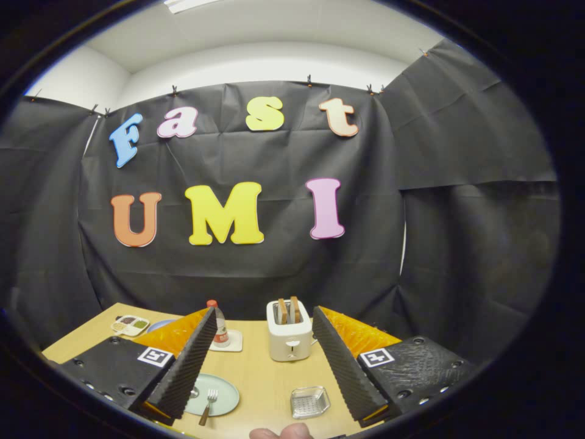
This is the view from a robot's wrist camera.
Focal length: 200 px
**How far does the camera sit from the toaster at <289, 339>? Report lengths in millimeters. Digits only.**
435

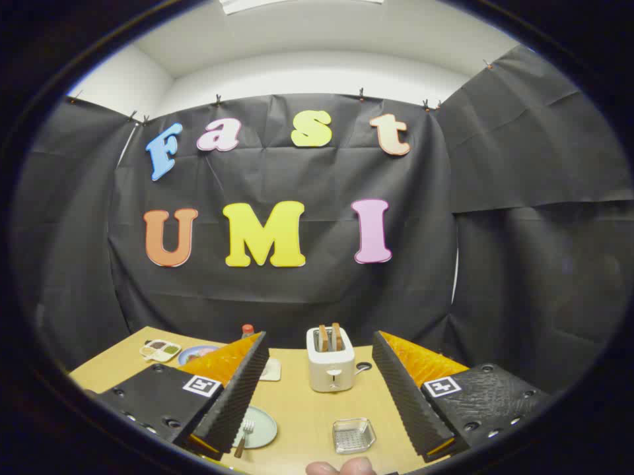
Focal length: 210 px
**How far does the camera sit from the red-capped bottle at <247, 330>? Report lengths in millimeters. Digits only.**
520

